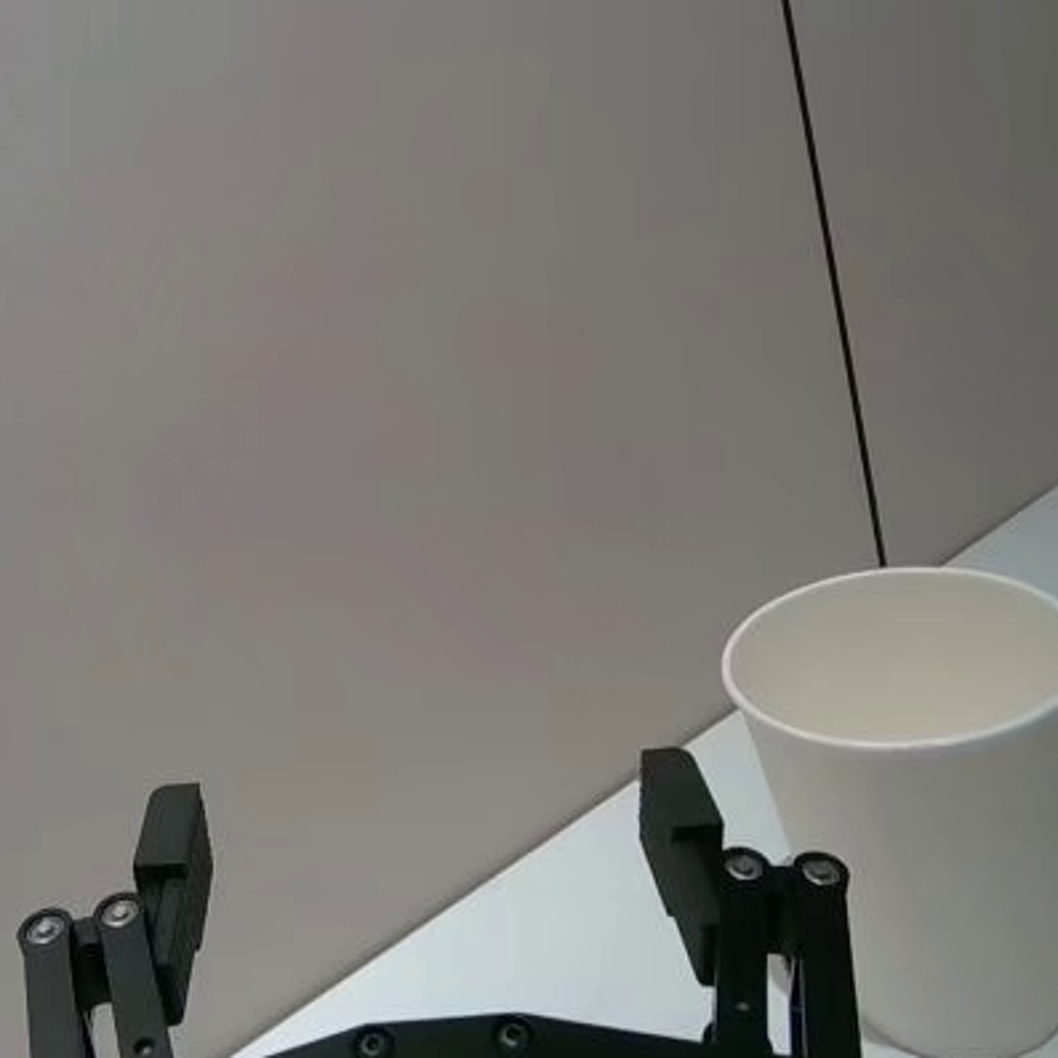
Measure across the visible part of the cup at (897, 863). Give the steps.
True size ≈ 13.1 cm
Opposite edges: (890, 1039), (911, 568)
Size in pixels = √((911 - 890)² + (1039 - 568)²) = 471 px
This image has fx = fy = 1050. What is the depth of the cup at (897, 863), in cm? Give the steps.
Depth = focal length × true size / size in pixels = 1050 × 13.1 / 471 = 29.2 cm
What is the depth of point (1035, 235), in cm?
52.6
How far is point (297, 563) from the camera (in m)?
0.35
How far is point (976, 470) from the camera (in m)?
0.53
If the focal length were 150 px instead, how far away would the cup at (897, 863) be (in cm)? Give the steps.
Depth = focal length × true size / size in pixels = 150 × 13.1 / 471 = 4.2 cm
